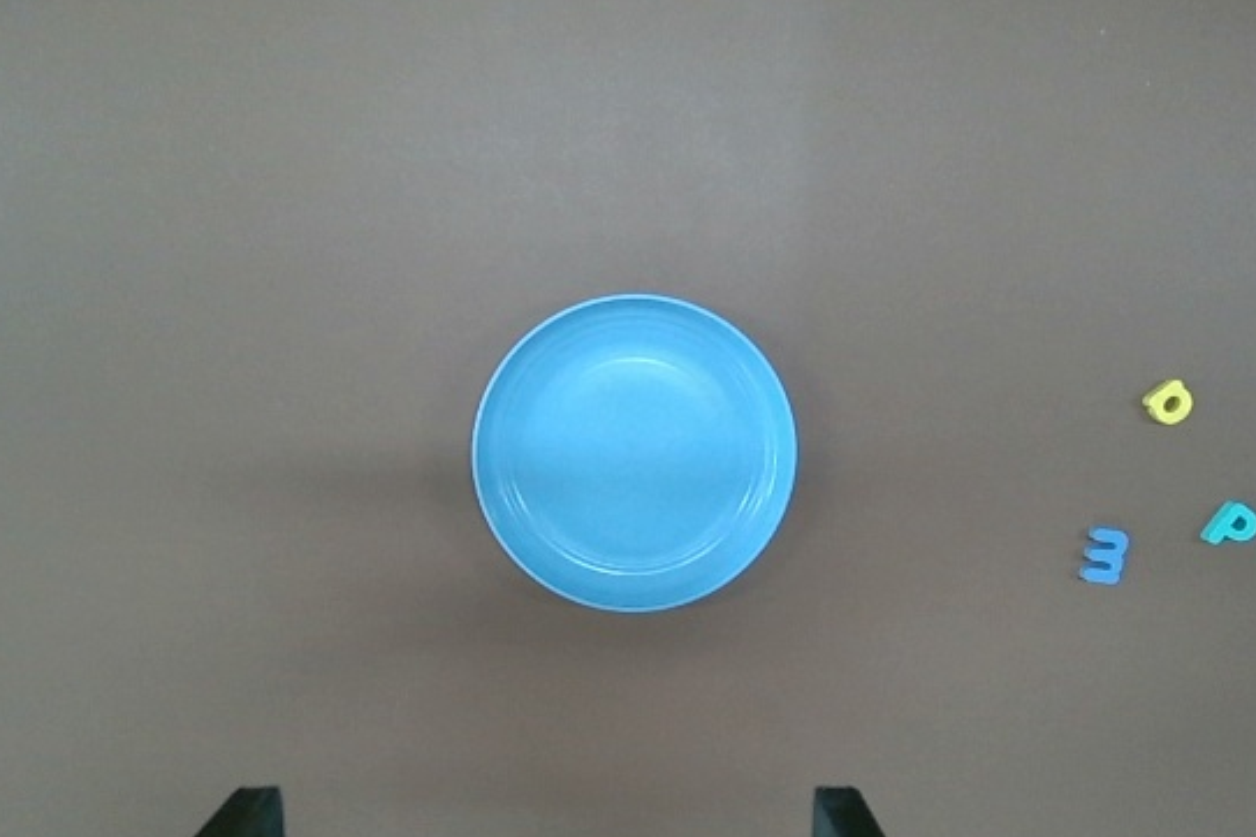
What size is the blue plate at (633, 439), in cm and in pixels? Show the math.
Actual size ≈ 19.6 cm
Edge pixels: (473, 453), (796, 453)
Apparent size = 796 - 473 = 323 px
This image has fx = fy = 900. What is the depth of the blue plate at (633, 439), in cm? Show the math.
Depth = focal length × actual size / apparent size = 900 × 19.6 / 323 = 54.6 cm
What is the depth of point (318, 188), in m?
0.533
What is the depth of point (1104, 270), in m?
0.553
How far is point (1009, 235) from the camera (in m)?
0.547
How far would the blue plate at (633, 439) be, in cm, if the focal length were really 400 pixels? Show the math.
Depth = focal length × actual size / apparent size = 400 × 19.6 / 323 = 24.3 cm
